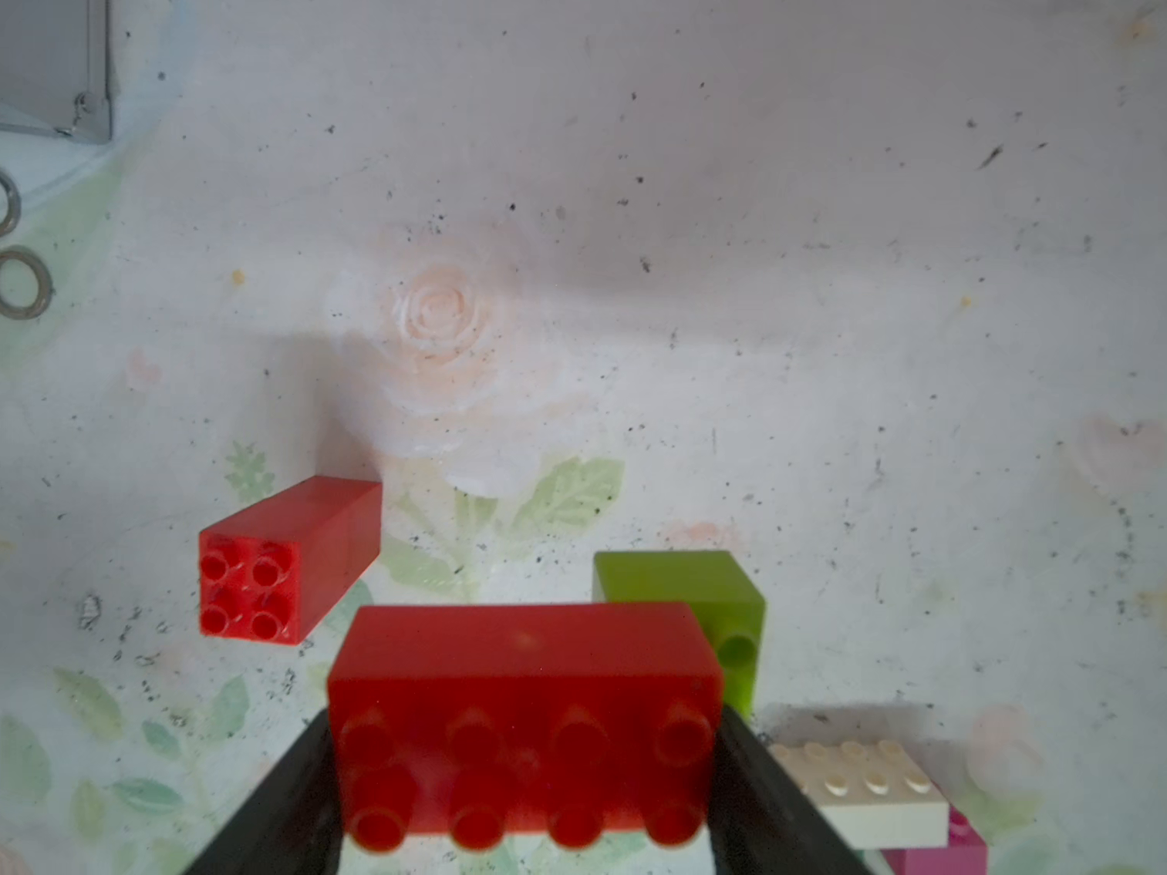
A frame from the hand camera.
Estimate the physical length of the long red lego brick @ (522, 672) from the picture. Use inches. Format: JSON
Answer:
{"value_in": 2.5}
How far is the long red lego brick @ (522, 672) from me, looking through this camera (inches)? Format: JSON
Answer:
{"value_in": 3.3}
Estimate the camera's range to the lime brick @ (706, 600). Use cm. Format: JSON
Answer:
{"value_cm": 10.5}
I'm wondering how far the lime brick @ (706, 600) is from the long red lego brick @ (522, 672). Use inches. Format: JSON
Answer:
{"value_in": 1.7}
